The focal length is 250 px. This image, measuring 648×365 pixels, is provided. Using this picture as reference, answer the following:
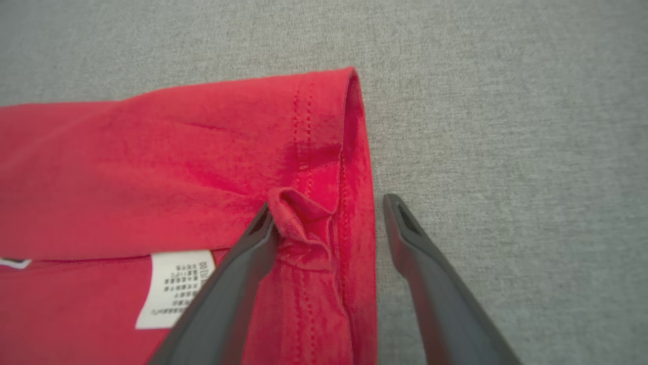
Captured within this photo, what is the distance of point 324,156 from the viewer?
0.10 m

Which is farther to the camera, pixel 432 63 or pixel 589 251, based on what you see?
pixel 432 63

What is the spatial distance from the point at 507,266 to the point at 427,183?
0.04 m

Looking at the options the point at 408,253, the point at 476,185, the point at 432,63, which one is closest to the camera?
the point at 408,253

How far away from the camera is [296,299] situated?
0.298 feet

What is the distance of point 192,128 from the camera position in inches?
4.06

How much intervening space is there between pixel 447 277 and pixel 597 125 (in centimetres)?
10.0

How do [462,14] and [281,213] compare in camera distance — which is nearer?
[281,213]

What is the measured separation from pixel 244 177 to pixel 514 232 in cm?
10.6

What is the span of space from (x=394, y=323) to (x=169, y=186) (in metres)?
0.10

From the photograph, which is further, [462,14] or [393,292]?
[462,14]

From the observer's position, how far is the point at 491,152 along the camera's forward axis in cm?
10.1

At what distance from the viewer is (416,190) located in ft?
0.33

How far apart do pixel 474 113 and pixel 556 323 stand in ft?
0.27

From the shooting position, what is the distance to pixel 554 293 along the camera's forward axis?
0.08 m

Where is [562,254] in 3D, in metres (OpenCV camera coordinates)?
(0.086, 0.026, 0.087)

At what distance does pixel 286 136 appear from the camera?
0.319ft

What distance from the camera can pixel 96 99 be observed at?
0.14 meters

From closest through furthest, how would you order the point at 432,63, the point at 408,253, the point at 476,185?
the point at 408,253 < the point at 476,185 < the point at 432,63

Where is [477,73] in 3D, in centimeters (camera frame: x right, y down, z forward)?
(7.1, -5.0, 11.3)

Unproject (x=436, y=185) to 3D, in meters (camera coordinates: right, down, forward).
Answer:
(0.045, 0.001, 0.099)

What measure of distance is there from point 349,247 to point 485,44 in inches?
4.59

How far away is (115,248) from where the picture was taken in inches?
4.00
